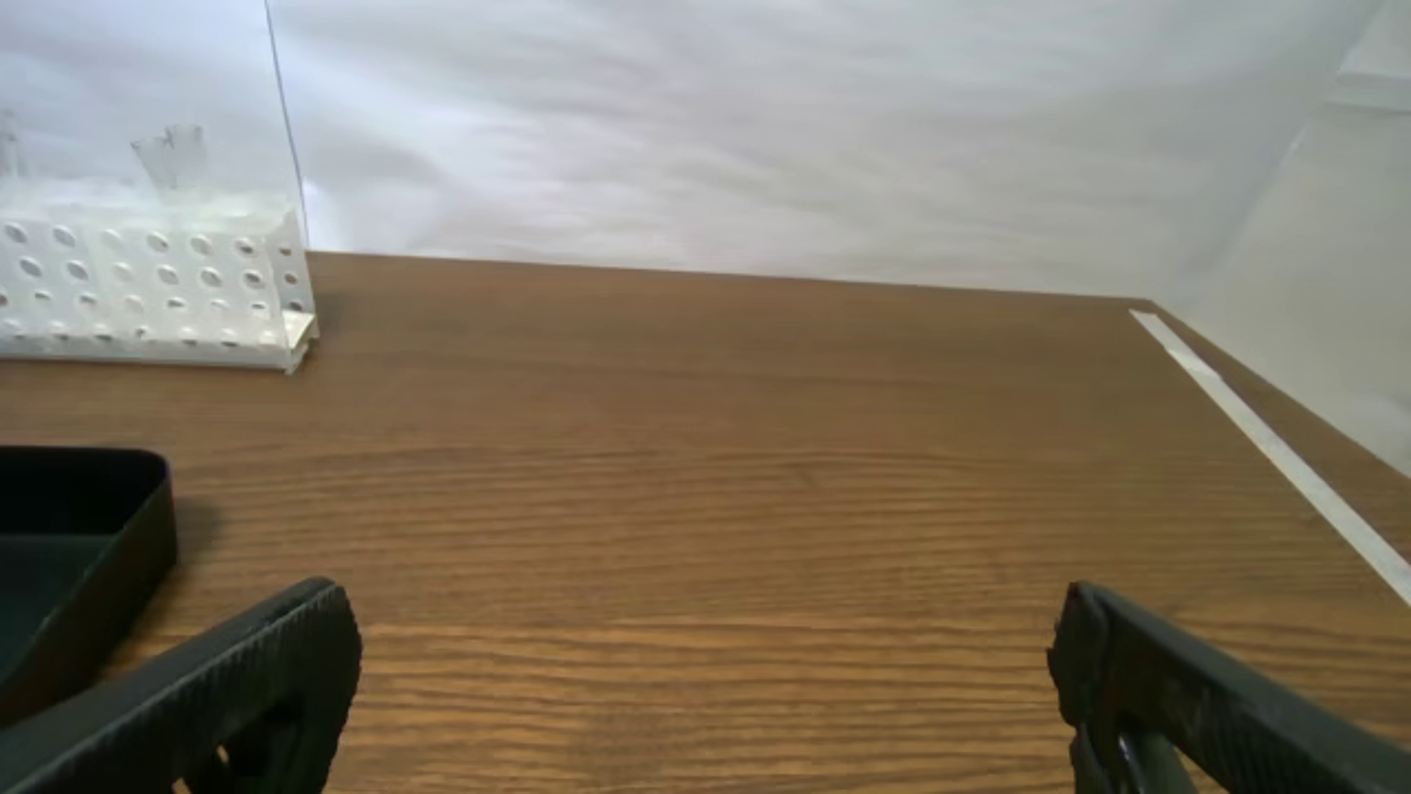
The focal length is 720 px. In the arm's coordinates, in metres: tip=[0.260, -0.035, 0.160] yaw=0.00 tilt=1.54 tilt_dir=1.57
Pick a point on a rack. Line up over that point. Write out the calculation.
Rack: at (151, 281)
Where the gripper would land: below the image
Offset right in the image ≈ -0.300 m
Offset up in the image ≈ 0.296 m
Image right, in the arm's axes = (cos(yaw), sin(yaw)) = (cos(0.00), sin(0.00)) = (1.000, 0.000)
Image up, in the arm's axes = (-sin(yaw), cos(yaw)) = (0.000, 1.000)
Move = offset right * image right + offset up * image up = -0.300 * (1.000, 0.000) + 0.296 * (0.000, 1.000) = (-0.300, 0.296) m
Goal = tip + move = (0.260, -0.035) + (-0.300, 0.296) = (-0.040, 0.261) m
Distance to move = sqrt((-0.300)^2 + 0.296^2) = 0.421 m
Lined up to begin with (within 0.02 m)? 0.421 >= 0.02, so no
